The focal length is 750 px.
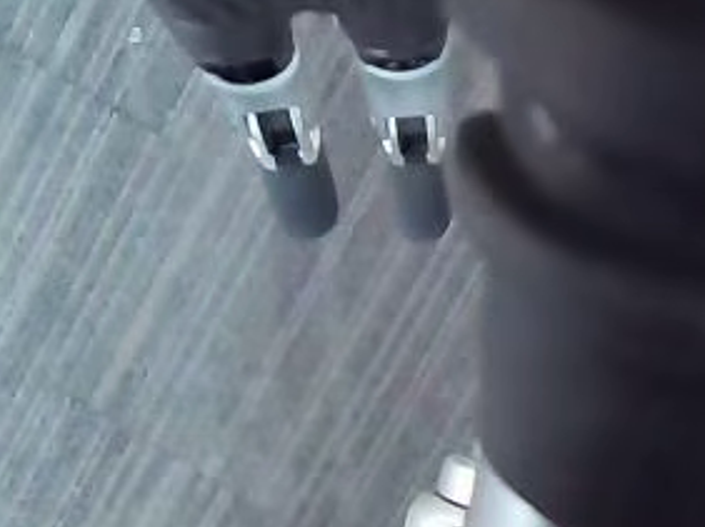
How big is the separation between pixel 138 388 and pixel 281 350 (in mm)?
109

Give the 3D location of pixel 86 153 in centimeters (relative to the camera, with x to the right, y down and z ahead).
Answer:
(-18.5, -7.8, 60.9)

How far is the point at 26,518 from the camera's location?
0.64 m

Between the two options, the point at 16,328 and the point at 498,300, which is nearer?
the point at 498,300

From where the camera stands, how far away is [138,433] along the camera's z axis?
24.22 inches

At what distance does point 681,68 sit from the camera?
4.7cm

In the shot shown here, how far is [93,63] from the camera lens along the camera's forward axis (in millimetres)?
604

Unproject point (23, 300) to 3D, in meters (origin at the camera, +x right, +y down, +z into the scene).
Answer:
(-0.234, 0.029, 0.623)

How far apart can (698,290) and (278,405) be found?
0.56 metres

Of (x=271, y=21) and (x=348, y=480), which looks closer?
(x=271, y=21)

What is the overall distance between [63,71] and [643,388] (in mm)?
610

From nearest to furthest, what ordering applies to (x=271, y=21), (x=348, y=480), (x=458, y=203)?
(x=458, y=203) → (x=271, y=21) → (x=348, y=480)

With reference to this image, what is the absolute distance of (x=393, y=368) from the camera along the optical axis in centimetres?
58.3

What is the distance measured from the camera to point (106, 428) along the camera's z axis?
0.62m

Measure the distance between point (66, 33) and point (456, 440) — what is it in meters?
0.41

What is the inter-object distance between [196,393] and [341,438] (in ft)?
0.37

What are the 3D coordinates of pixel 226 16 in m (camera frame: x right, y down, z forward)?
(-0.014, -0.029, 0.097)

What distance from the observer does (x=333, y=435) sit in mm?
596

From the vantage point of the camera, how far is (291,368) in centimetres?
59.4

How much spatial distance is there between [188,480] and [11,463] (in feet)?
0.43

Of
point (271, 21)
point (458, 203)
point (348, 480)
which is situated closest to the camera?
point (458, 203)

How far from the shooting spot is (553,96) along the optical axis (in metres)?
0.05

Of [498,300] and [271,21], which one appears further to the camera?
[271,21]
